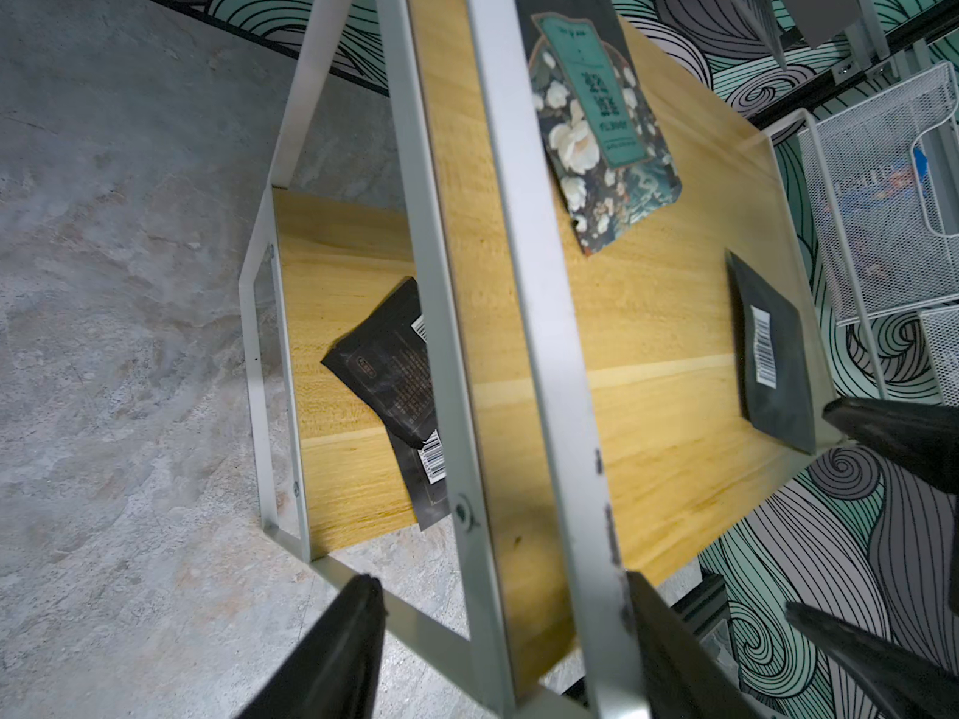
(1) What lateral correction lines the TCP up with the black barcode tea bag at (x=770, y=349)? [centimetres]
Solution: right by 14.1
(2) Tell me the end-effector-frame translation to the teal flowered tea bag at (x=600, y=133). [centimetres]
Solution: right by 3.3; up by 9.0; forward by 8.4
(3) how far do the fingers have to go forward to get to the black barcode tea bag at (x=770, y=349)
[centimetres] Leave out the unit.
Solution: 12.9
